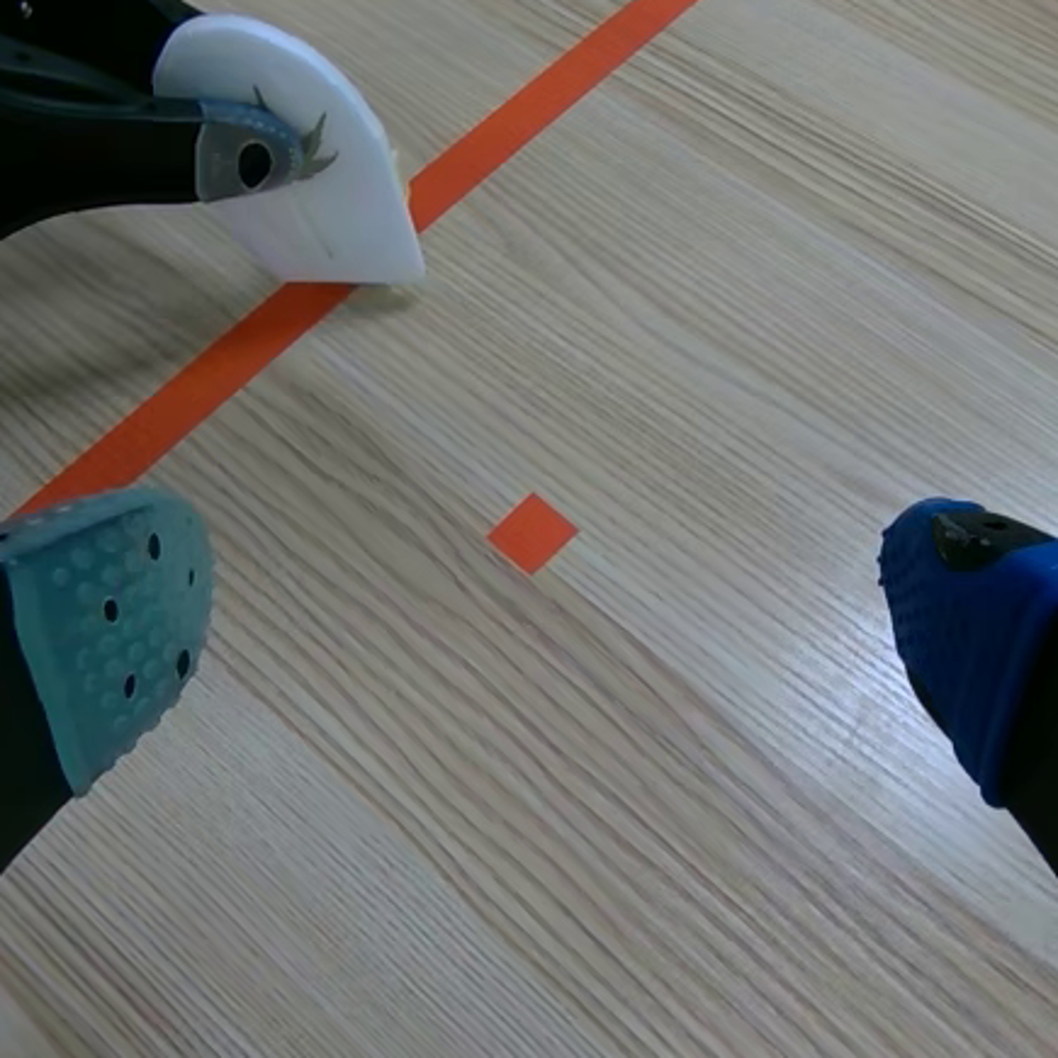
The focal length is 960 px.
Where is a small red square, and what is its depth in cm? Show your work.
Pixel: (533, 533)
Edges: (506, 558), (556, 509)
Apparent size = √((556 - 506)² + (558 - 509)²) = 70 px
Real size ≈ 2.1 cm
Depth = focal length × real size / apparent size = 960 × 2.1 / 70 = 28.8 cm
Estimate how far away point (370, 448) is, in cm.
29.8
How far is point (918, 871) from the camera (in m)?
0.248
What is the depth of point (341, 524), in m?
0.288
